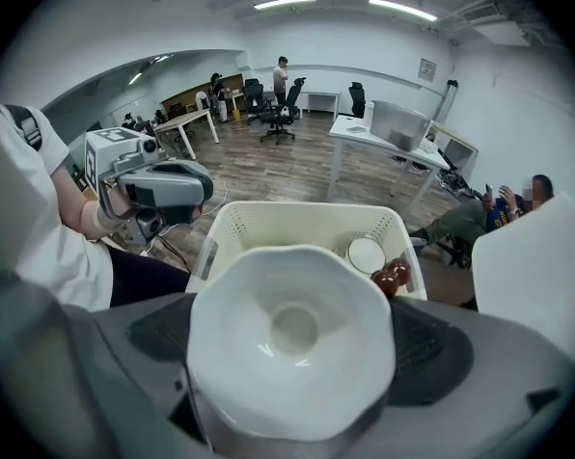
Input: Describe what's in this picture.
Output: A wrist-camera view of a gripper with a white scalloped bowl in front of a cream plastic basket, in an office with desks, chairs and several people.
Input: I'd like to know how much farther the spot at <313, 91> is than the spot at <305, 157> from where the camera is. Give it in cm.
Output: 74.0
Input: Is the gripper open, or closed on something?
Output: Closed on something
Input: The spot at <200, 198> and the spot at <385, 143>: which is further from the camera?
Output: spot at <385, 143>
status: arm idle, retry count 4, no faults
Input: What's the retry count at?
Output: 4
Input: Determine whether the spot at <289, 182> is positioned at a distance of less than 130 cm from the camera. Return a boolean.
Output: False
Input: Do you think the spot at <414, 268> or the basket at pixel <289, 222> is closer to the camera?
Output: spot at <414, 268>
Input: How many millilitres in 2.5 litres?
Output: 2500 ml
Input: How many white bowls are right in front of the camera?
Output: One
